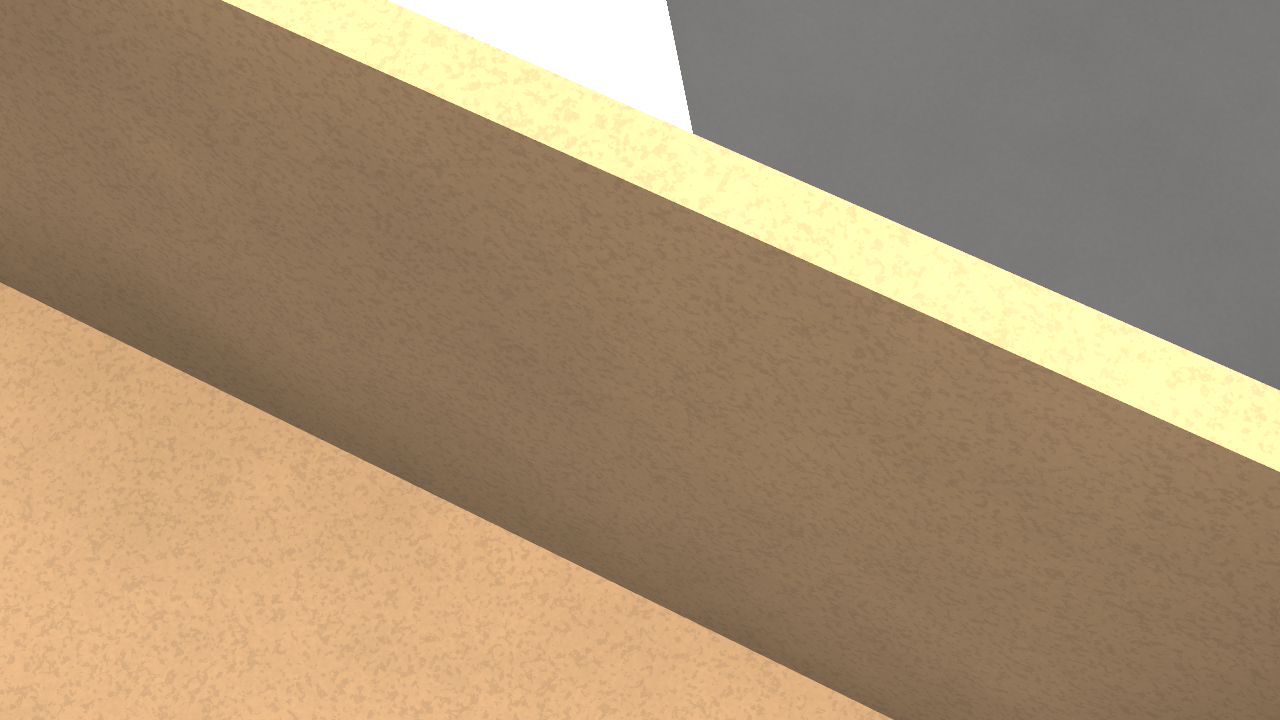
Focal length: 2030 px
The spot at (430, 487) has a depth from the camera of 31.7 centimeters.
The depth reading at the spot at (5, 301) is 33.3 centimeters.
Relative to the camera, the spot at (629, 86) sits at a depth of 35.8 centimeters.
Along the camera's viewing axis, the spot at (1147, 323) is 34.0 centimeters out.
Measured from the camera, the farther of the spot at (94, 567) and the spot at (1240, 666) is the spot at (94, 567).
